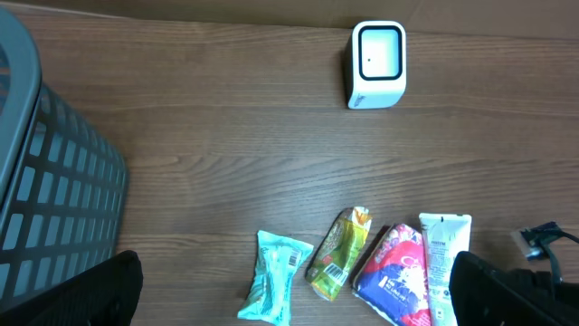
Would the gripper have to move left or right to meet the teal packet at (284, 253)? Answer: Left
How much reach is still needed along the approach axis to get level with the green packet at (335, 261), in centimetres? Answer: Approximately 24.1 cm
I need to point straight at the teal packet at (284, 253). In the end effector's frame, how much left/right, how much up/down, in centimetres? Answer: Left 1.1 cm / down 23.5 cm
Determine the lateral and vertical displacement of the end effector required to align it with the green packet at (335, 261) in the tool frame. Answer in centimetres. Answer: Right 6.1 cm / down 23.3 cm
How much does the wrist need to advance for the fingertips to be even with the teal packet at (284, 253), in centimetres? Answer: Approximately 25.9 cm
